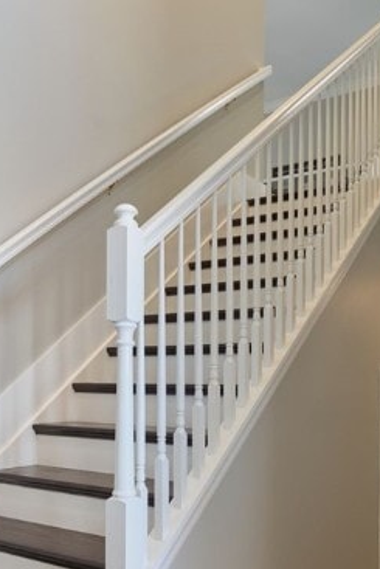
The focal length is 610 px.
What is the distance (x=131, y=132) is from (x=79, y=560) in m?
2.24

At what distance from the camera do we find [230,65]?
4.18 m

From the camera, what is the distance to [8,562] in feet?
6.34

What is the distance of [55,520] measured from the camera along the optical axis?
7.08ft

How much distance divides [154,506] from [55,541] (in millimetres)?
450

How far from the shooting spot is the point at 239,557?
204cm

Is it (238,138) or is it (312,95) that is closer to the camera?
(312,95)

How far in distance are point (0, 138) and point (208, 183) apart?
106 centimetres

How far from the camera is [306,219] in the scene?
2.86 m

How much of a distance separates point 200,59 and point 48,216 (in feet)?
5.74

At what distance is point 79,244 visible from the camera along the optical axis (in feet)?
9.76

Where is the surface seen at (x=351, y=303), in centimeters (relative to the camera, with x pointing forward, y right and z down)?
(306, 80, 10)

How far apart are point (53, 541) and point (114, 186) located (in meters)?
1.81

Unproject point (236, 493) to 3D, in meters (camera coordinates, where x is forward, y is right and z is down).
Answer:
(2.05, 0.16, 0.73)

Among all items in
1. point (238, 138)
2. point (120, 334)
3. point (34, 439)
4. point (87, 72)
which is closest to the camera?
point (120, 334)

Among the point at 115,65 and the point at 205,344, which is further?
the point at 115,65

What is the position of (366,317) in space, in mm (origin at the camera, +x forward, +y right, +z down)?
(3261, 942, 184)

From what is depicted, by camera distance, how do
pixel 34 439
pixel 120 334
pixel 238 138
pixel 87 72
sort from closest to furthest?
1. pixel 120 334
2. pixel 34 439
3. pixel 87 72
4. pixel 238 138

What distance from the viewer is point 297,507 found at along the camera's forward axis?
8.07ft

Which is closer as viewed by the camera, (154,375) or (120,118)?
(154,375)

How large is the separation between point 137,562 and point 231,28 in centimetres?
359

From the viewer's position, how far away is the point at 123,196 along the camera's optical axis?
324cm

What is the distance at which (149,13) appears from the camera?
3.54 metres
